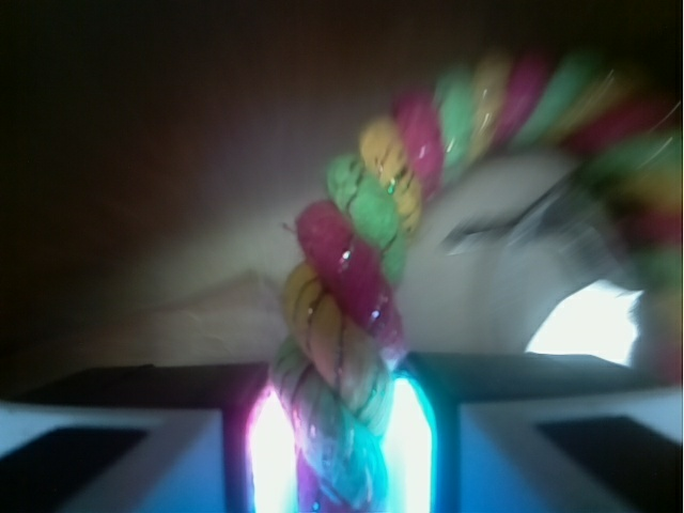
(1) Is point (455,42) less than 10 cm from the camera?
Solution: Yep.
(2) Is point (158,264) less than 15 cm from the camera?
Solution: Yep.
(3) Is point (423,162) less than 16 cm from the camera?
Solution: Yep.
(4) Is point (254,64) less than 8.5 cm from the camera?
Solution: Yep.
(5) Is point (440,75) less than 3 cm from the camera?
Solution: Nope.
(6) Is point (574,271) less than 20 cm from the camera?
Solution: Yep.
